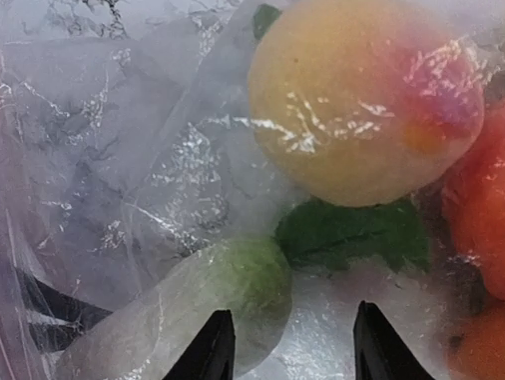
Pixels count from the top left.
Pushing it away from the image centre, which direction does the orange-yellow fruit located at x=366, y=96 go: right or left?
right
After a quarter turn to the right, which edge would the orange-yellow fruit located at x=366, y=96 be closer to, the bottom or top?
bottom
